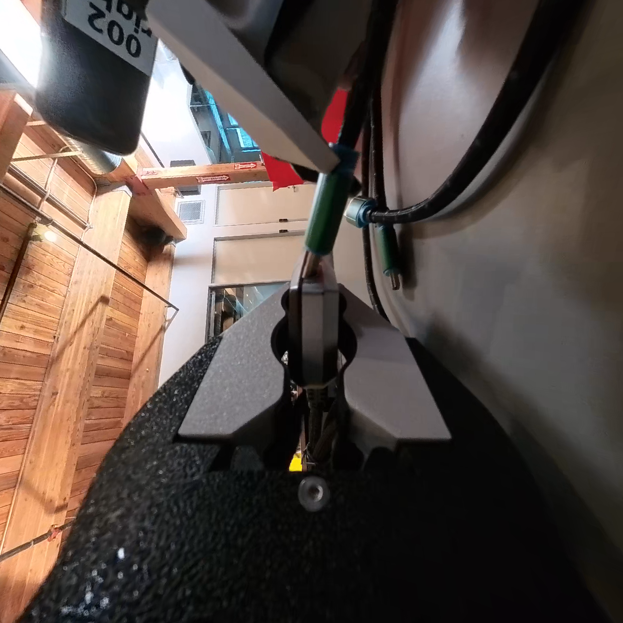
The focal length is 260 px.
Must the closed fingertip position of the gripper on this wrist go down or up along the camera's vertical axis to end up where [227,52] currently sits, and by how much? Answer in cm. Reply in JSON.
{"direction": "up", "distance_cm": 5.2}

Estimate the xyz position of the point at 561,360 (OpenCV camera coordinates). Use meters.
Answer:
(0.057, 0.011, 0.060)

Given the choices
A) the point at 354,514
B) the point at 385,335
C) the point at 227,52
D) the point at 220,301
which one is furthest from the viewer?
the point at 220,301

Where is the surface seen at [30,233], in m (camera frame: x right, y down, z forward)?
(-2.718, -0.752, 2.530)

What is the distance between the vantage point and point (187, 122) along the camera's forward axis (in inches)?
167.82

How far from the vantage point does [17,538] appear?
7.155ft

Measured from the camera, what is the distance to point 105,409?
3.328m

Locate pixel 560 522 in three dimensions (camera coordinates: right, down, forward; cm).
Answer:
(5.9, 5.0, 6.2)

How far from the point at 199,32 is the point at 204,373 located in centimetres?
9.2

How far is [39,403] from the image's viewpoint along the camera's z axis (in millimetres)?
2539

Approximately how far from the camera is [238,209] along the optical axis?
4.998 m

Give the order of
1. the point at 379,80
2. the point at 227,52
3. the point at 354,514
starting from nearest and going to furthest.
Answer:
the point at 354,514, the point at 227,52, the point at 379,80

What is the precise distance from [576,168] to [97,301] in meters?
3.760

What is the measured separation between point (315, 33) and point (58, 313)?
3.844 m

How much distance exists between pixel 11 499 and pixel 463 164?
12.497ft

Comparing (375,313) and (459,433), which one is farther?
(375,313)

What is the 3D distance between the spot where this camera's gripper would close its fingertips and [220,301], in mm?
4549

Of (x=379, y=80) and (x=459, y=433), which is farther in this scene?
(x=379, y=80)

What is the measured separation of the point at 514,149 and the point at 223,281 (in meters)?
4.738

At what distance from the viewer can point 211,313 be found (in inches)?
171.52

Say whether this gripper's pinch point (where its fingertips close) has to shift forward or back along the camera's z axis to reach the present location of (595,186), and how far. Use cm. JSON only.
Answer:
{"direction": "back", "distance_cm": 10.2}

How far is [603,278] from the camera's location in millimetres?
50

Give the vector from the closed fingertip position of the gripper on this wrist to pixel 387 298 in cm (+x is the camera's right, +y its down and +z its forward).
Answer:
(5.4, 0.6, 3.5)

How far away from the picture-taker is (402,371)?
0.265 feet

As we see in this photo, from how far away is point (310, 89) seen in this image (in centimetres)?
10.1

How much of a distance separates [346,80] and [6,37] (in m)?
3.014
